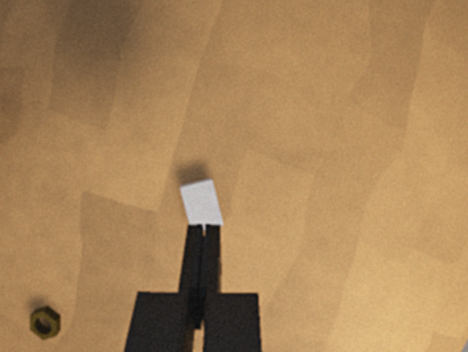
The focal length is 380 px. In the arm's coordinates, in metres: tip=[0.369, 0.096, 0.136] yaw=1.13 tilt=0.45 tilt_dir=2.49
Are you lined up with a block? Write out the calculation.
Block: at (201, 203)
Where the gripper would land: (201, 207)
Gap right in the picture ≈ 0.001 m
Gap up in the picture ≈ 0.003 m
Picture right, in the arm's axes = (cos(yaw), sin(yaw)) = (cos(1.13), sin(1.13)) = (0.427, 0.904)
Picture up, in the arm's axes = (-sin(yaw), cos(yaw)) = (-0.904, 0.427)
Move = gap right · picture right + gap up · picture up = 0.001 · (0.427, 0.904) + 0.003 · (-0.904, 0.427) = (-0.002, 0.002) m
Goal = tip + move = (0.369, 0.096) + (-0.002, 0.002) = (0.367, 0.098) m
Length of the move = √((-0.002)² + 0.002²) = 0.003 m
Lined up (within 0.02 m)? 0.003 < 0.02, so yes
